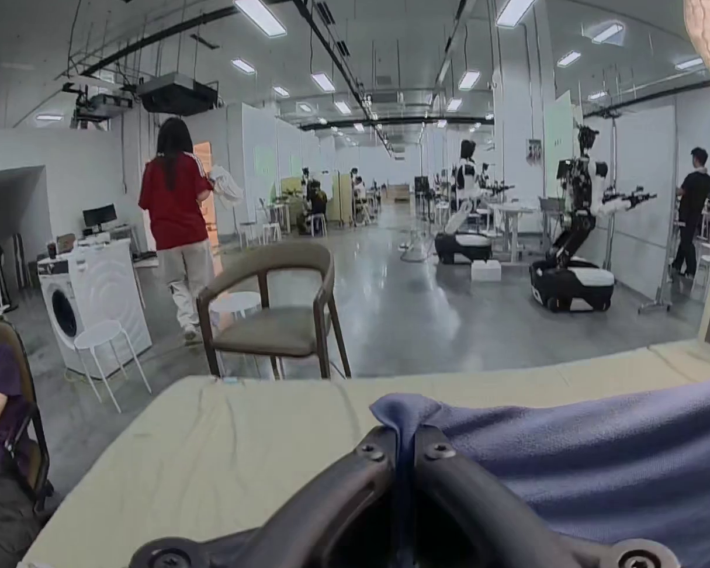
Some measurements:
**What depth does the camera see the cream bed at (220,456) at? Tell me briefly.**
I'd estimate 2.2 feet.

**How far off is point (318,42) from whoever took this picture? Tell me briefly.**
I'd estimate 19.1 feet.

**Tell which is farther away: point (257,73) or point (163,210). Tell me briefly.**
Point (257,73) is further away.

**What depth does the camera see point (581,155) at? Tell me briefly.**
7.0 feet from the camera.

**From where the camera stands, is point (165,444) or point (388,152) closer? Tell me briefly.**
Point (165,444), by the look of it.

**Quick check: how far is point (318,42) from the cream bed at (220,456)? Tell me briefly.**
They're about 24.7 feet apart.

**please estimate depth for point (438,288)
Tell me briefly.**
Depth: 10.6 feet.

